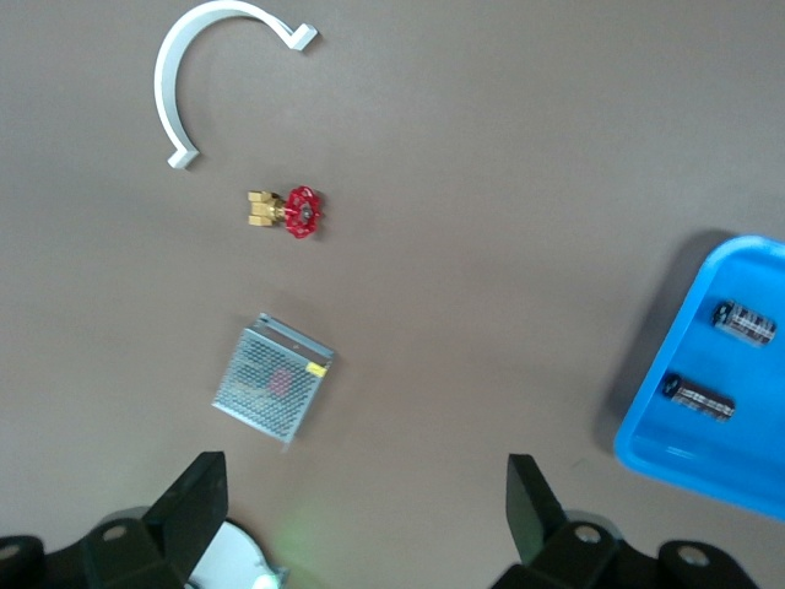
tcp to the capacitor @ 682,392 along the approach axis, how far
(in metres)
Roughly 0.305 m.

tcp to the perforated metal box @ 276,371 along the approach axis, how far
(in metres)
Roughly 0.353 m.

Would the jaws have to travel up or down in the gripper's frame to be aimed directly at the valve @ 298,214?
Up.

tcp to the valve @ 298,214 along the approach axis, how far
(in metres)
Roughly 0.311 m.

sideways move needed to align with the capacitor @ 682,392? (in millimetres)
Right by 296 mm.

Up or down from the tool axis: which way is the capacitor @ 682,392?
Down.

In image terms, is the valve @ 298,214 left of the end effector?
Yes.

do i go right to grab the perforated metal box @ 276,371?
No.

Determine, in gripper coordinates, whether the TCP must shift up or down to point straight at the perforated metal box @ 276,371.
Down.

